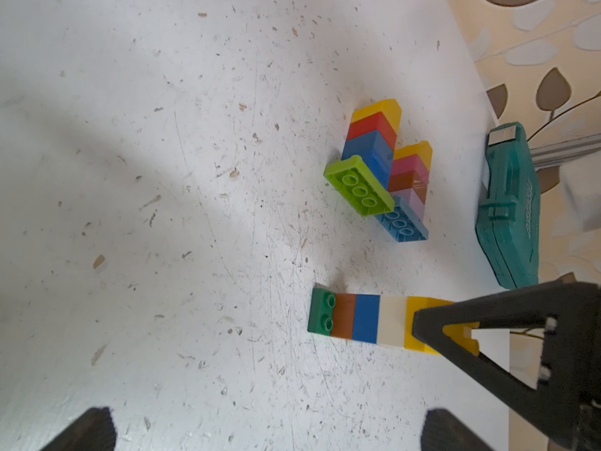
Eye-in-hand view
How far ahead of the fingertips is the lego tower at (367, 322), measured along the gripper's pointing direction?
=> 4.5 inches.
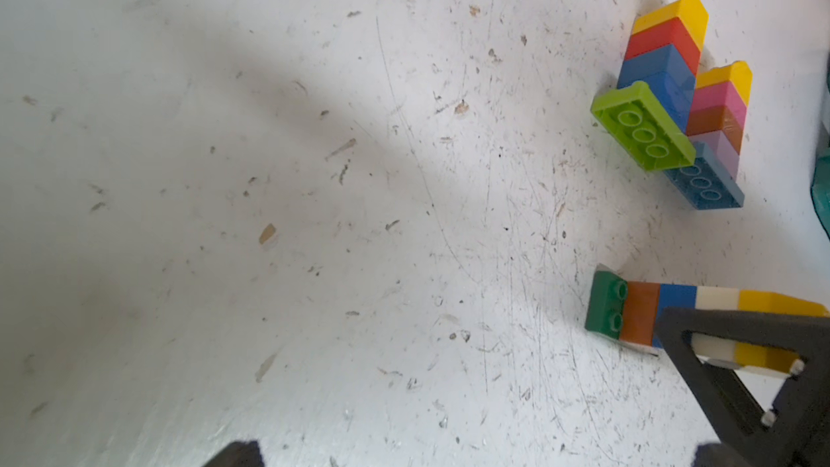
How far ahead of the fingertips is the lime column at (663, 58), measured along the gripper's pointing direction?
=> 7.9 inches.
